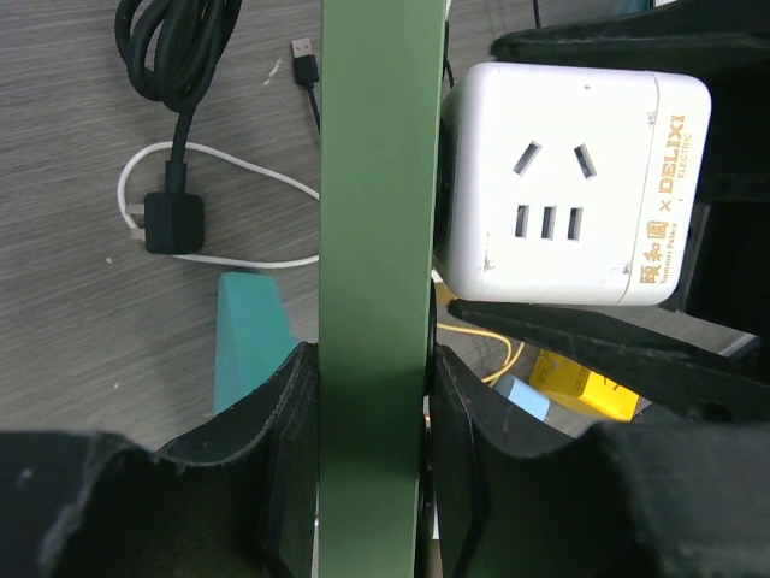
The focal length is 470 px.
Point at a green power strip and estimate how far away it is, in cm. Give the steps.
Pixel: (375, 181)
Opposite edges: (319, 288), (428, 289)
Size in the image = √((428 - 319)² + (289 - 288)²) = 109 px
Physical size ≈ 2.7 cm
Distance = focal length × physical size / size in the image = 470 × 2.7 / 109 = 11.6 cm
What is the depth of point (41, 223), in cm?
25.9
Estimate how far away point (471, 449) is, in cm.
7.7
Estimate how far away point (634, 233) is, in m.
0.112
